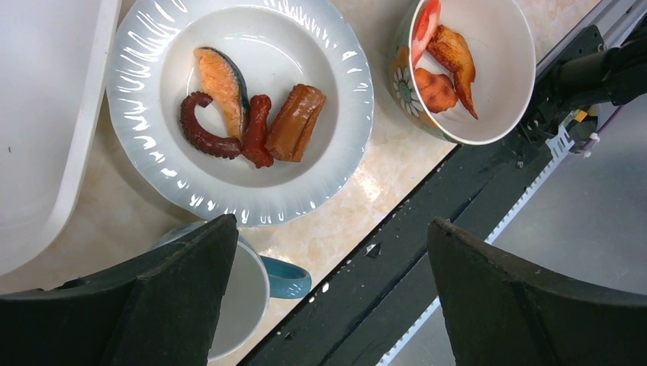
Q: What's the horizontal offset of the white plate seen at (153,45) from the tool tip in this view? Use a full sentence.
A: With respect to the gripper tips, the lateral displacement of the white plate is 12.8 centimetres left.
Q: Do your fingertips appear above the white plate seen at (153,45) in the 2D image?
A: No.
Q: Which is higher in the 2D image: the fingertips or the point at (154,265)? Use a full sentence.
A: The fingertips are higher in the 2D image.
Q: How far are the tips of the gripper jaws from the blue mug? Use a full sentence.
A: The straight-line distance between the gripper tips and the blue mug is 11.4 centimetres.
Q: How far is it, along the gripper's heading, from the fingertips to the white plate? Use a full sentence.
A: Along the tool axis, the white plate sits beyond the tool tip by 14.9 centimetres.
